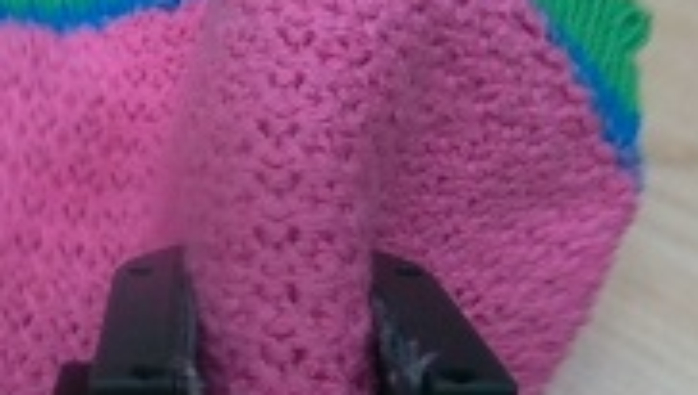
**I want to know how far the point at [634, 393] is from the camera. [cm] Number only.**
15.3

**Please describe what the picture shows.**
The picture shows a close-up of a pink knitted cloth with blue and green edging, a fold of which stands between two black gripper fingers, with a pale surface visible at the right.

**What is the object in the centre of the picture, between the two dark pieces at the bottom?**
It is a fold of knitted fabric.

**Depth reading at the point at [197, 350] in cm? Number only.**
8.4

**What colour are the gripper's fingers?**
The gripper's fingers are black.

